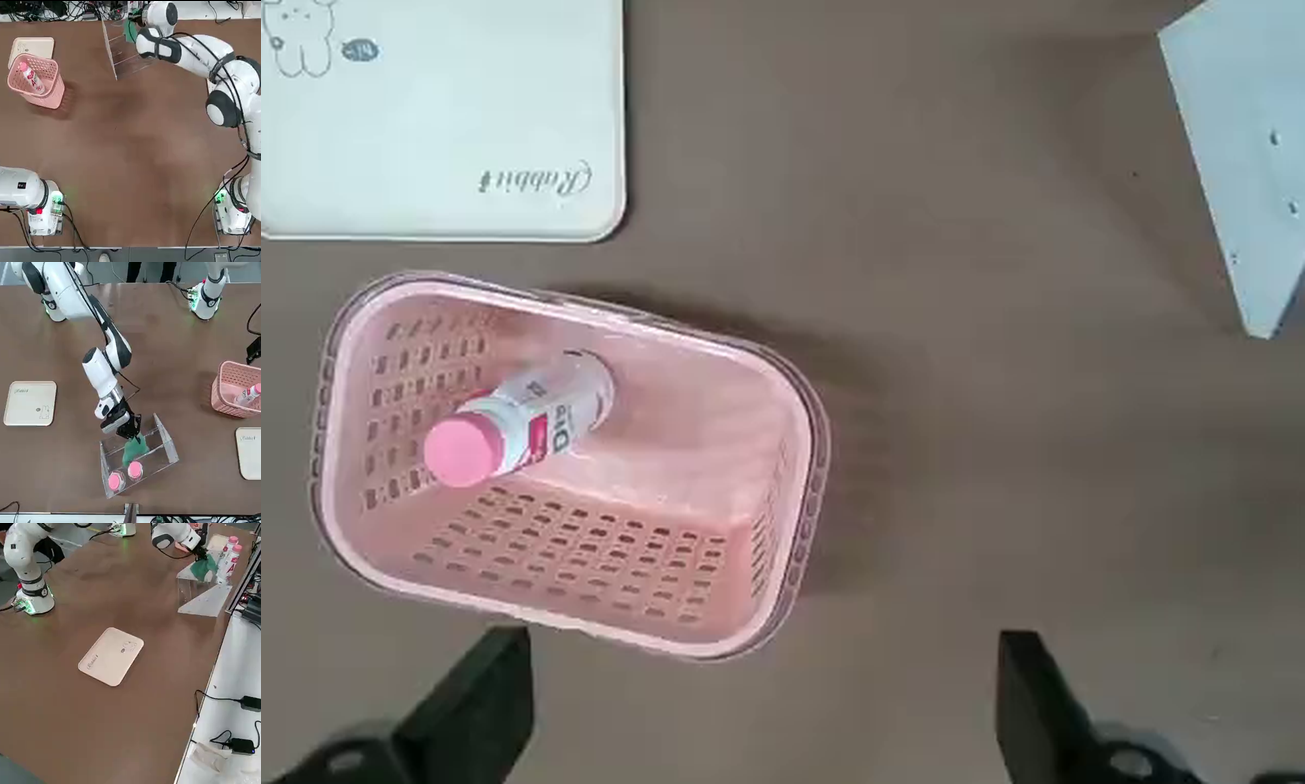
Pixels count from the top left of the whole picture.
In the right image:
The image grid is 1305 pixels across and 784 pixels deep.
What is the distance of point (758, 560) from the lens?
548 millimetres

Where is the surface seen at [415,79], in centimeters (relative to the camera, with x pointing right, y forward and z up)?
(-27.6, 60.0, 23.6)

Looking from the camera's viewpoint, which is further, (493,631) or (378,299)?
(378,299)

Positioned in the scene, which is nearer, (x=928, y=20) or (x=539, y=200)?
(x=928, y=20)

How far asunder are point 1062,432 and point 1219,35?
0.295 m

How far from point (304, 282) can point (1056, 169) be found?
23.30 inches

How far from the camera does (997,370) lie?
0.614 m

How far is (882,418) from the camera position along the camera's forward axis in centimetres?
62.6

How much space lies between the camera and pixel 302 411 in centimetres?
65.5

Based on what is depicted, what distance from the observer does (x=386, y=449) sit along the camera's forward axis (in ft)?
1.715

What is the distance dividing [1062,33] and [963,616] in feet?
1.506

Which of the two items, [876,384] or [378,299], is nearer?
[378,299]

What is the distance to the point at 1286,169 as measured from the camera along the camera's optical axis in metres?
0.469

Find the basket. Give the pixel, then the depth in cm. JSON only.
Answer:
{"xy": [564, 547], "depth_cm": 57.2}

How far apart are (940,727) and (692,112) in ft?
1.768

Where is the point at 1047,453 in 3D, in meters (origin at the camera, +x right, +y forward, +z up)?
(0.210, 0.623, -0.049)

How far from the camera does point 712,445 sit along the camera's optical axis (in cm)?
62.9

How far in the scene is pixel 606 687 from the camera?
0.681m
